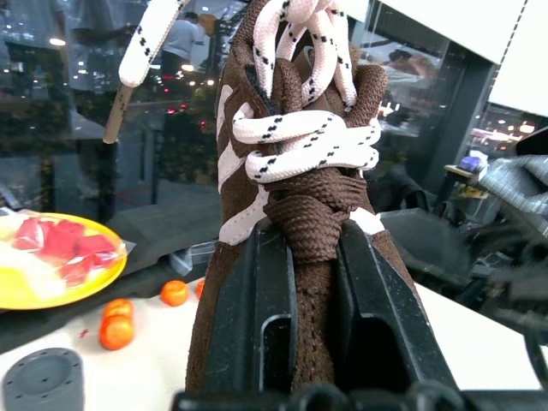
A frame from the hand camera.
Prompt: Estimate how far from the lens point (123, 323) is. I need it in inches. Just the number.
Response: 16.5

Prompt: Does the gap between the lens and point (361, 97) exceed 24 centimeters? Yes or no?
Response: no

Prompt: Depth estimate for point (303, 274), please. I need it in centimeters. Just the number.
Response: 7.2

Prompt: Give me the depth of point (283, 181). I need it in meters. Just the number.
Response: 0.084

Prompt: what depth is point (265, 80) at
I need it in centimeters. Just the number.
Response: 9.1

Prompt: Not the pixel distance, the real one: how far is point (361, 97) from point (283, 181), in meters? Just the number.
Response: 0.039

